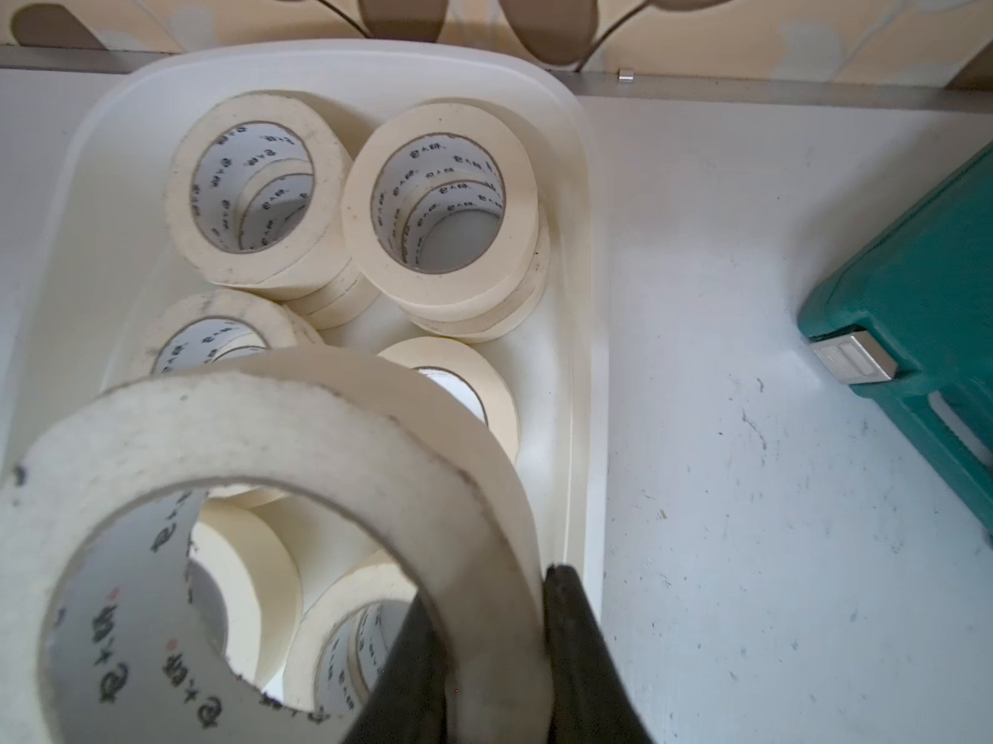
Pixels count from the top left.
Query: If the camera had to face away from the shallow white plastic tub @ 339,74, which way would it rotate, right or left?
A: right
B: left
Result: A
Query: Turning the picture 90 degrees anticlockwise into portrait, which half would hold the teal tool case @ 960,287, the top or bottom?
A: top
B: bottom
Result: A
